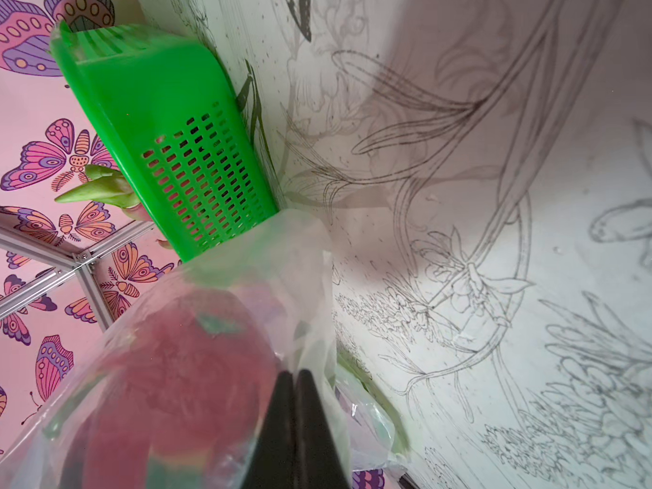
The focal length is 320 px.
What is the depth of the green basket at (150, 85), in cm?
23.5
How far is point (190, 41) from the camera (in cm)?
25.1
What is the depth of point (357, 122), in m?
0.14
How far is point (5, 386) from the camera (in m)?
0.75
